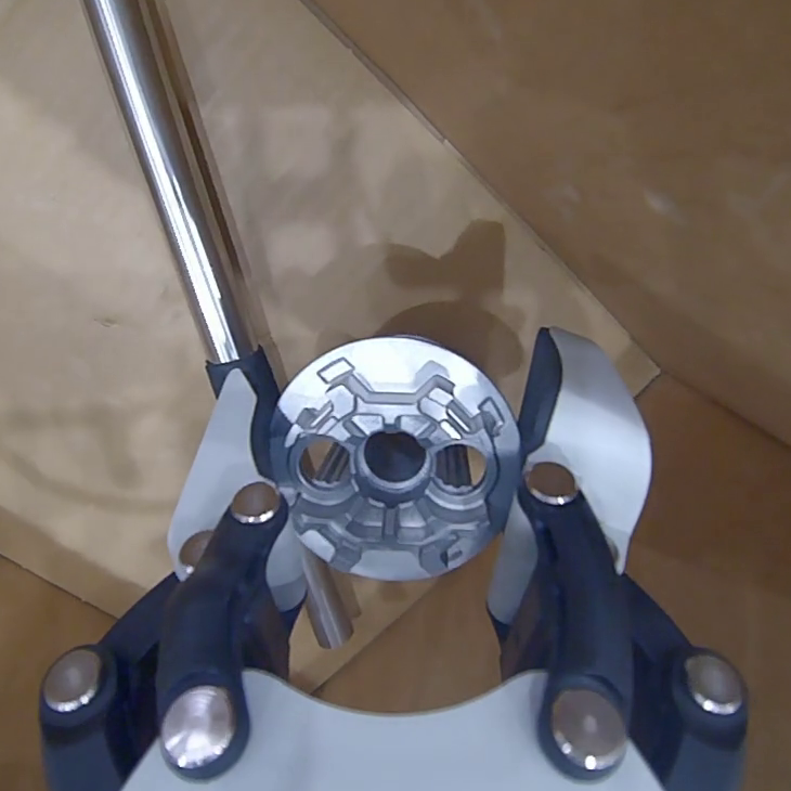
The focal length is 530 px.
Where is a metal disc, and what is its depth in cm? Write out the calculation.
Pixel: (390, 468)
Edges: (396, 336), (396, 580)
Size in the image = 580 − 336 = 244 px
True size ≈ 5.1 cm
Depth = focal length × true size / size in the image = 530 × 5.1 / 244 = 11.1 cm
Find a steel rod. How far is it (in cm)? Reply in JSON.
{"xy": [168, 143], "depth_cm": 13.5}
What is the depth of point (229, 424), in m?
0.103
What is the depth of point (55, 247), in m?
0.159
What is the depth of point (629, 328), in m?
0.182
